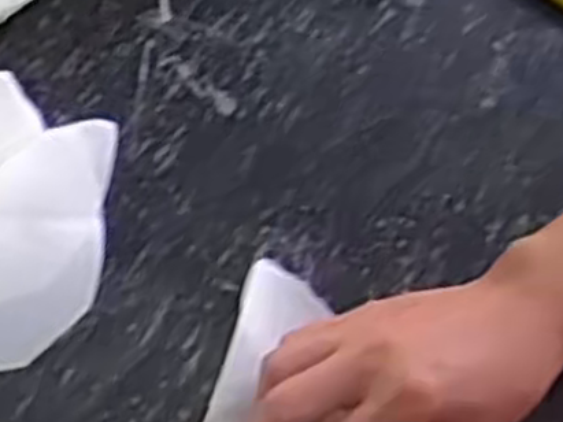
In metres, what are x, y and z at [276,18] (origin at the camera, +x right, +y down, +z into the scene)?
(-0.003, -0.105, 0.591)

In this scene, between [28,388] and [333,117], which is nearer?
[28,388]

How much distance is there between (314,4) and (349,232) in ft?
0.477

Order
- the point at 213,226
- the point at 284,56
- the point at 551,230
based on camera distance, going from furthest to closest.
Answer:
the point at 284,56 → the point at 213,226 → the point at 551,230

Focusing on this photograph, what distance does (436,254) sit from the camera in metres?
0.514

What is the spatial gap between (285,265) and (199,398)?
0.075m

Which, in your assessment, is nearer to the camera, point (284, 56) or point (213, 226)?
point (213, 226)

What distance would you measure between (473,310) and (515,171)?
0.342 ft

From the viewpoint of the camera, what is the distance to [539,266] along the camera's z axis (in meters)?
0.462

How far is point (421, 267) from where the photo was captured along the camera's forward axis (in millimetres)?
510

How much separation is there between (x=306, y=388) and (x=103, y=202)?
6.00 inches

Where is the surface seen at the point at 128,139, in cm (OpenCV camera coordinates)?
(-7.8, -3.6, 55.0)

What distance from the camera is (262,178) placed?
53.5cm

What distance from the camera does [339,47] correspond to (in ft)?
1.907

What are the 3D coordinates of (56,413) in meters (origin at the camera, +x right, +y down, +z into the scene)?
(-0.098, 0.088, 0.476)

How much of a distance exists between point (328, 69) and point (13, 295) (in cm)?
20.1

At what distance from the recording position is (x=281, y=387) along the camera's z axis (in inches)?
17.02

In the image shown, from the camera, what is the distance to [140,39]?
22.93 inches

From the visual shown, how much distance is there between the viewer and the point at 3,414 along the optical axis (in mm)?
476

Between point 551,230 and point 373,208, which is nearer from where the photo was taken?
point 551,230

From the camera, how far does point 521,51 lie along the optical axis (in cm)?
57.6

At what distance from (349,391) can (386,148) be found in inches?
6.14

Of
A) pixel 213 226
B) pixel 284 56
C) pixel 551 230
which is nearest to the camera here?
pixel 551 230
